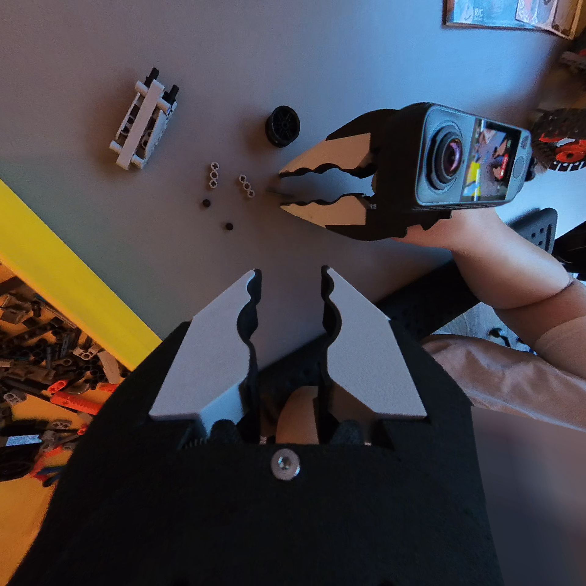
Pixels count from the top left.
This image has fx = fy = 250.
Between pixel x=485, y=352 and pixel x=205, y=108, the more distant from the lens is pixel x=485, y=352.
The segment joining pixel x=485, y=300 and pixel x=485, y=352 has a length of 80 mm.
From the viewpoint of this photo, pixel x=156, y=115 is 199 mm away.
The additional distance from the camera to pixel x=410, y=23, beyond pixel x=82, y=25, is 83 mm.
Pixel x=243, y=182 and pixel x=410, y=23 are 252 mm apart.
